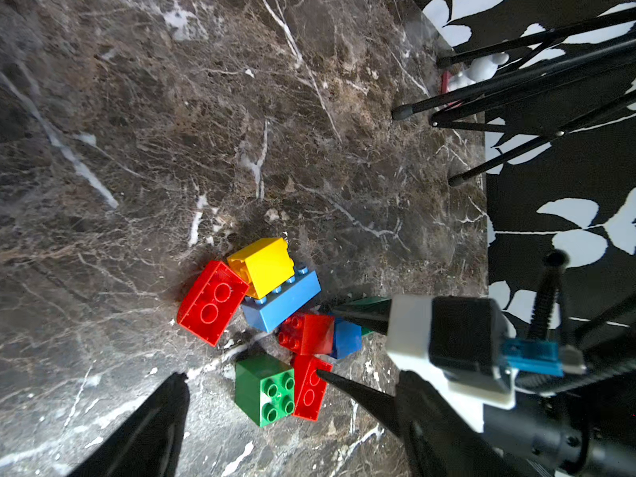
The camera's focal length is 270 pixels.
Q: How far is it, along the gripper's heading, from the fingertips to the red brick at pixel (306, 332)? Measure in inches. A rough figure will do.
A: 4 inches
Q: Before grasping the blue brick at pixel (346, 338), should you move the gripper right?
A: yes
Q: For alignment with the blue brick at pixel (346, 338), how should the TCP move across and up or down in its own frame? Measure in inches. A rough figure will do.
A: right by 2 inches; down by 5 inches
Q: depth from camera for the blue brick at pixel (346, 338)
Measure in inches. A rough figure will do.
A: 10 inches
